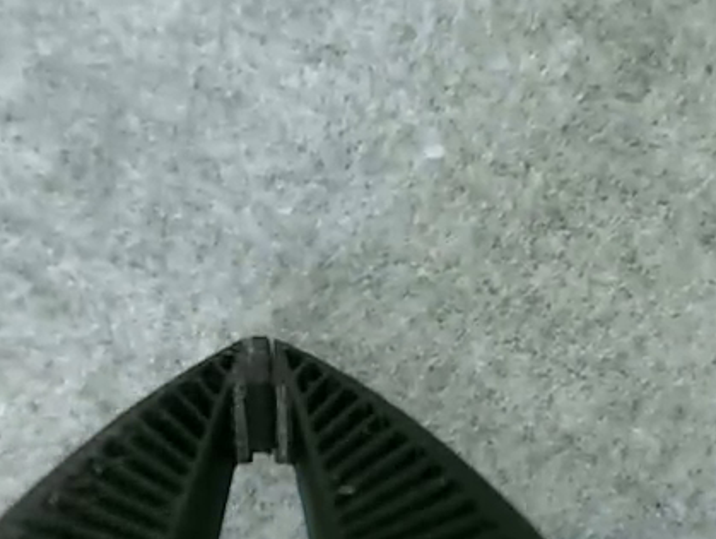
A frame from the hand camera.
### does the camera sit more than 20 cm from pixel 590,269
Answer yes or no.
no

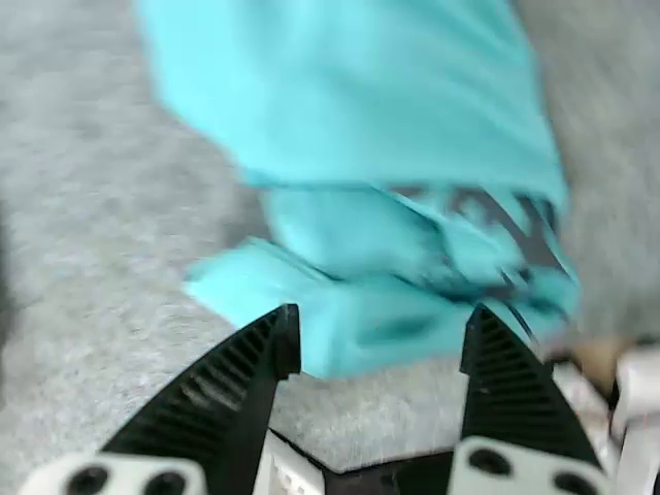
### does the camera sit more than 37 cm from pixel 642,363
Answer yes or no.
no

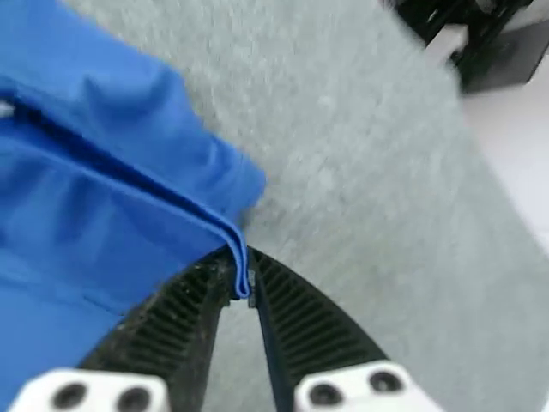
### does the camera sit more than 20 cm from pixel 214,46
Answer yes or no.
yes

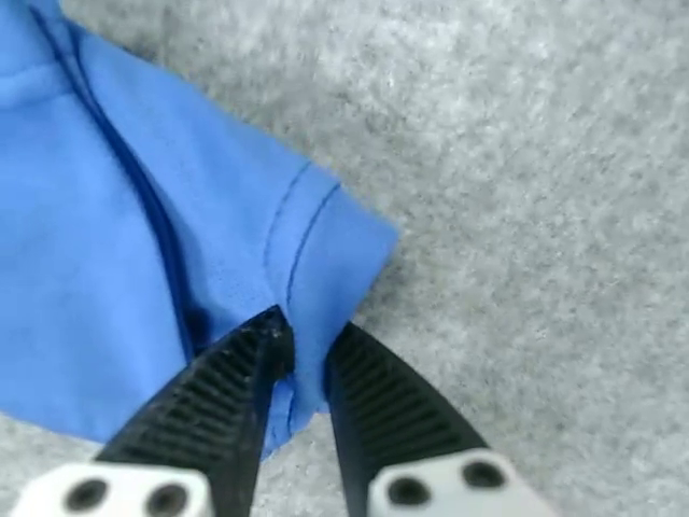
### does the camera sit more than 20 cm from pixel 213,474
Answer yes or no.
no

